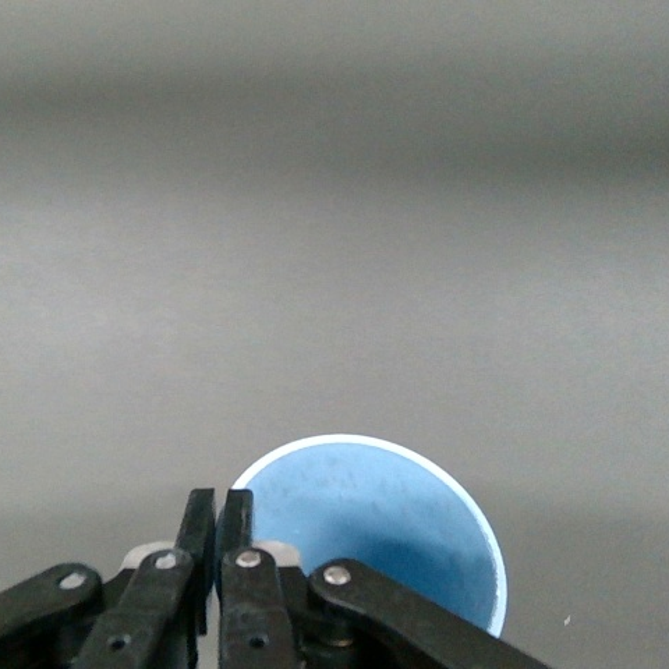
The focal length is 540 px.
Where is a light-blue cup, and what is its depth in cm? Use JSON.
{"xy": [337, 495], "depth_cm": 20.8}
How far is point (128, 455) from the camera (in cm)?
40.2
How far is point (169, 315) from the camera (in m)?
0.410
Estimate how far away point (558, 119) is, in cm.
39.0
